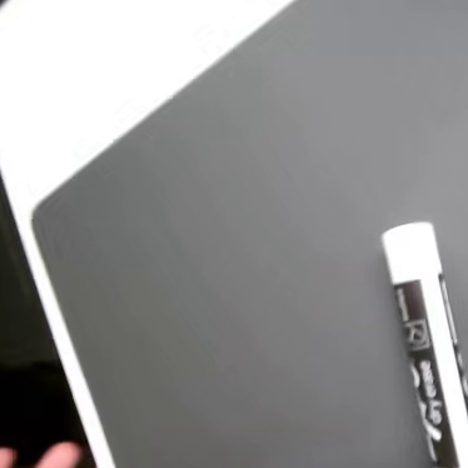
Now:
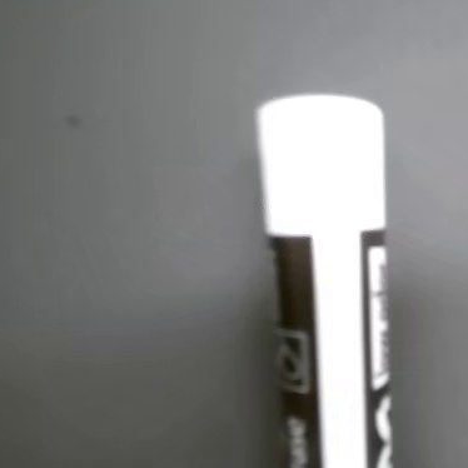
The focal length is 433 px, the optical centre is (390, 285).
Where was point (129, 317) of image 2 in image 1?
[312, 336]
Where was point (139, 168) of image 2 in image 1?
[311, 262]
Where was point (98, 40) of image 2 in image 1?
[286, 206]
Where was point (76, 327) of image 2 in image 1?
[286, 347]
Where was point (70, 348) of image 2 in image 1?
[284, 359]
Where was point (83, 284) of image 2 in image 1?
[288, 324]
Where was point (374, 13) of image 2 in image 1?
[411, 169]
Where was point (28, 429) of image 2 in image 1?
[263, 409]
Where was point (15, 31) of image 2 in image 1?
[245, 208]
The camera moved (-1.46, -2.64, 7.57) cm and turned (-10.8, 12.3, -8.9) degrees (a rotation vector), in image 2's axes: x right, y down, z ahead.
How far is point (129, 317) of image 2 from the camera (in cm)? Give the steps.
In image 1: (312, 336)
Lens distortion: small
Without the rotation = (312, 336) rotated by (10.8, -12.3, 8.9) degrees = (210, 234)
Parallax in y = 234 − 317 = -83 px
Pixels from centre = 234 − 285 = -51 px
Depth = (focal length × move down − pixels from centre × move ahead) ÷ parallax = (433 × (-2.64) − (-51) × 7.57) ÷ (-83) = (-1143.12 − (-386.07)) ÷ (-83) = -757.05 ÷ (-83) = 9.1 cm
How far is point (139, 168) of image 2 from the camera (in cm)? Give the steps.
In image 1: (311, 262)
Lens distortion: small
Without the rotation = (311, 262) rotated by (10.8, -12.3, 8.9) degrees = (217, 153)
Parallax in x = 217 − 139 = 78 px
Pixels from centre = 217 − 390 = -173 px
Depth = (focal length × move right − pixels from centre × move ahead) ÷ parallax = (433 × (-1.46) − (-173) × 7.57) ÷ 78 = (-632.18 − (-1309.61)) ÷ 78 = 677.43 ÷ 78 = 8.7 cm
